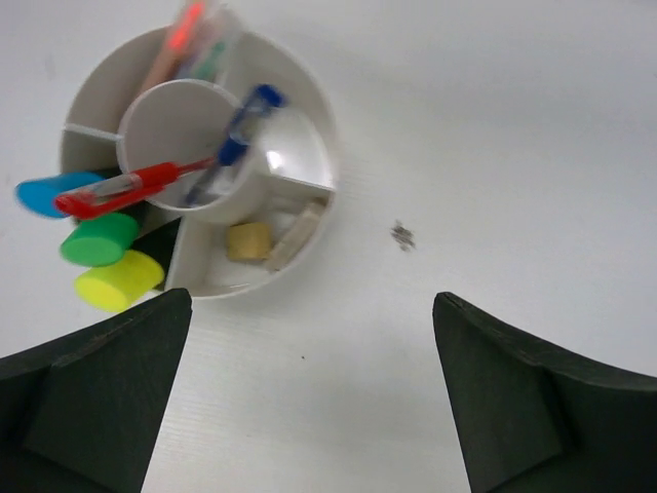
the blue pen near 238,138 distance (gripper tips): 86mm
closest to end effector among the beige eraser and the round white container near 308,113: the beige eraser
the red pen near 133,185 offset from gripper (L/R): 74mm left
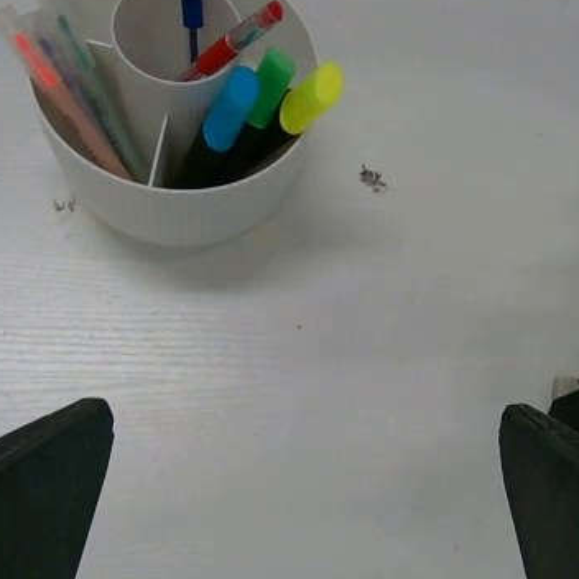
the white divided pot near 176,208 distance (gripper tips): 204mm
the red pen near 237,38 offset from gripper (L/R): 35mm left
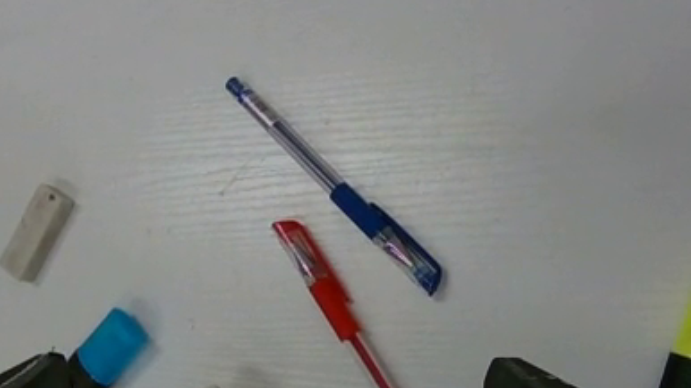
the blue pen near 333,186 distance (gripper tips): 189mm
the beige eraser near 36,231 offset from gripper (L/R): 133mm left
